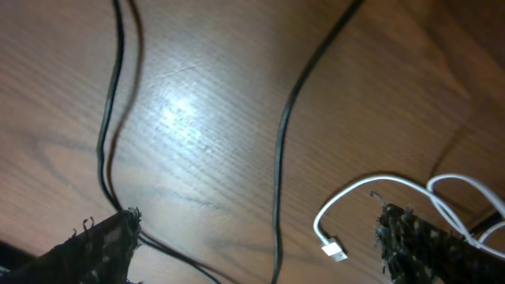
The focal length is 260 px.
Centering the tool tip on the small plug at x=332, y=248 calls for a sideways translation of 75mm right.
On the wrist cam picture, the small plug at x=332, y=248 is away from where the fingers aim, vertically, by 116mm down.
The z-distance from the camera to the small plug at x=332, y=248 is 233mm.
